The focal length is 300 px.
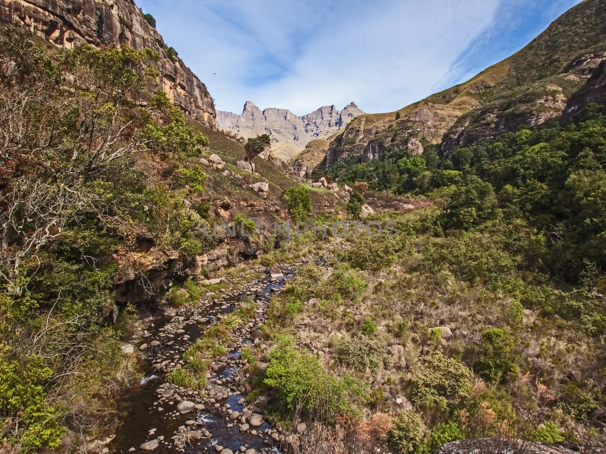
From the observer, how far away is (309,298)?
18.9 m

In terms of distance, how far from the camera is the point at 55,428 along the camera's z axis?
7.40 m

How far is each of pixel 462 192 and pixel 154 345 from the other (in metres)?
30.1

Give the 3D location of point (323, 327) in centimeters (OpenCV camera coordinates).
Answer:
(100, 512, 1532)

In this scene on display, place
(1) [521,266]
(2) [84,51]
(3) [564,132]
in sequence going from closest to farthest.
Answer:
(2) [84,51] < (1) [521,266] < (3) [564,132]

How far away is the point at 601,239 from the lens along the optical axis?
16.1 metres

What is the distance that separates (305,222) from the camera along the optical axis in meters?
44.4

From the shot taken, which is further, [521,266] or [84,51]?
[521,266]

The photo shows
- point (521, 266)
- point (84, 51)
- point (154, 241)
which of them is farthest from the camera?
point (521, 266)

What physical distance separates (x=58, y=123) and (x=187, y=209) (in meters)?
9.79

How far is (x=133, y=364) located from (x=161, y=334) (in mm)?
3399

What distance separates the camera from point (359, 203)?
185 ft

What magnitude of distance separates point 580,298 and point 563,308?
1139 mm

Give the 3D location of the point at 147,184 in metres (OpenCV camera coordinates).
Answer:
(-7.45, -2.03, 14.29)

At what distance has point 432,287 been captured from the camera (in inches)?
703

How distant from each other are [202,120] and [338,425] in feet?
264

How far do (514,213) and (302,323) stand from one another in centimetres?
2032

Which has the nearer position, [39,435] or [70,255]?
[39,435]

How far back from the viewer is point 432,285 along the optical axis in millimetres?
18013

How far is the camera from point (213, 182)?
119ft

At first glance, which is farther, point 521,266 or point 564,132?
point 564,132

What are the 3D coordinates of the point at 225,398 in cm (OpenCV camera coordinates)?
(-289, 640, 1120)

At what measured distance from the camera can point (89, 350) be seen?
991 centimetres
